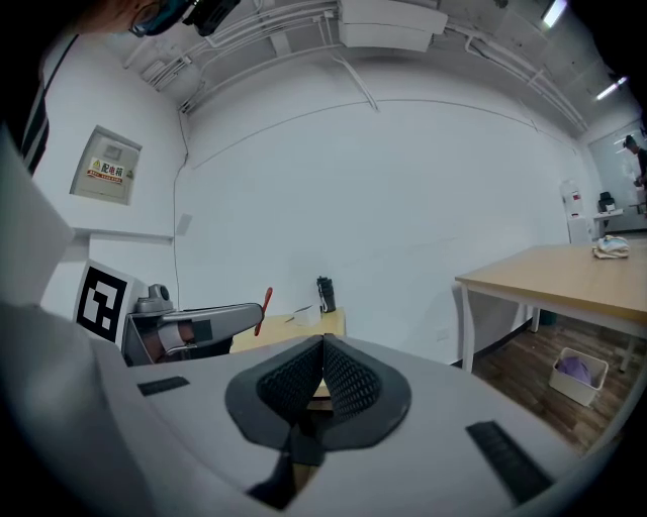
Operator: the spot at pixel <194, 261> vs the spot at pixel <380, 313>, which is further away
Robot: spot at pixel <194, 261>
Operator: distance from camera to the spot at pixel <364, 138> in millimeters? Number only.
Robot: 875
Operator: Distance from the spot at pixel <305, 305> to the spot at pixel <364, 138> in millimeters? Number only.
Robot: 1179
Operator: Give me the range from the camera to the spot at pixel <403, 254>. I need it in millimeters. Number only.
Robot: 841
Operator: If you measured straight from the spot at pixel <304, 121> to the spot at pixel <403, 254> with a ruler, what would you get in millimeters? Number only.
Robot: 1198
